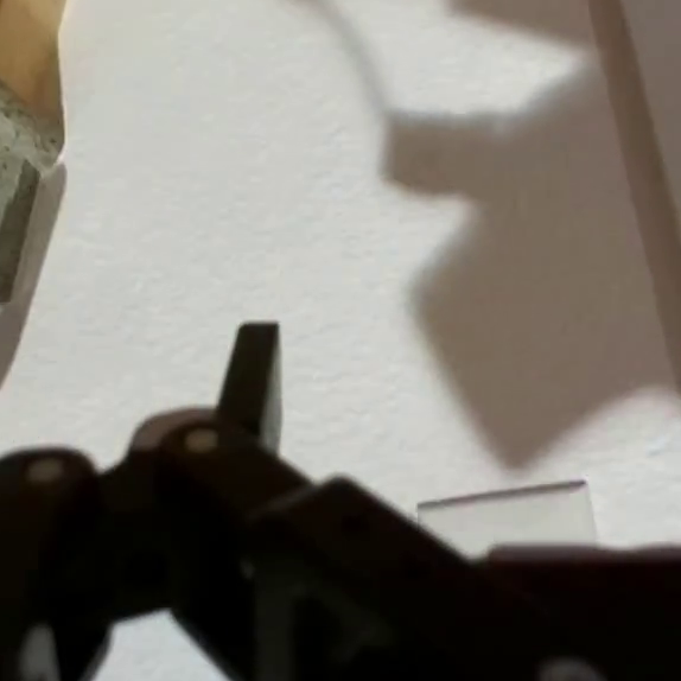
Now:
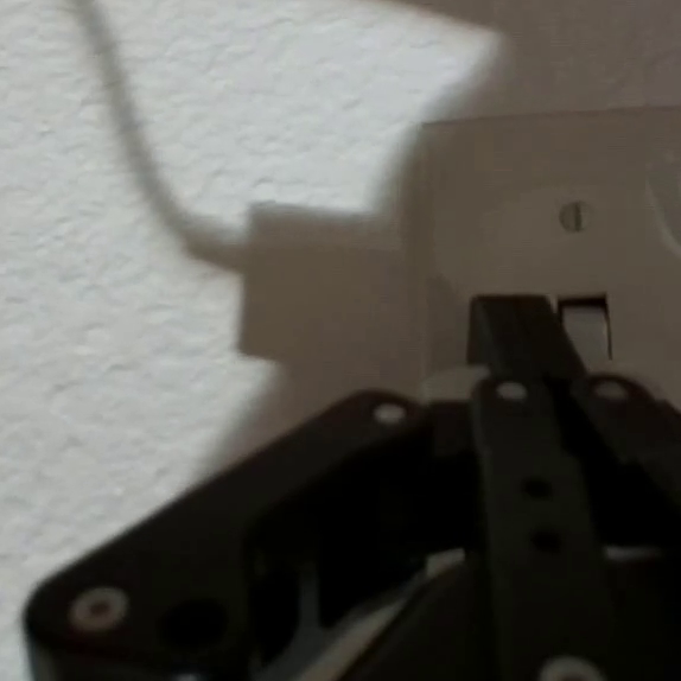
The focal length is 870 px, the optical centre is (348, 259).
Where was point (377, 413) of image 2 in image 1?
on the gripper
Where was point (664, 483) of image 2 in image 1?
on the gripper
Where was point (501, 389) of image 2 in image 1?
on the gripper
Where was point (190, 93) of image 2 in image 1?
hidden
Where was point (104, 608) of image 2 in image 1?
on the gripper
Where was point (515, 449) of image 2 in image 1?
on the gripper
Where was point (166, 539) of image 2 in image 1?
on the gripper
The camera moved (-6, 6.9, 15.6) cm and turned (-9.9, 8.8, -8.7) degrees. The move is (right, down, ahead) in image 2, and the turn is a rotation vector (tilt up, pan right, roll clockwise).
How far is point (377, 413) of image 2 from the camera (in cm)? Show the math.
Match in image 1: it moves with the camera, so can't triangulate
Estimated depth ≈ 11.9 cm
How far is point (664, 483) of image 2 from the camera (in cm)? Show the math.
Match in image 1: it moves with the camera, so can't triangulate
Estimated depth ≈ 9.8 cm
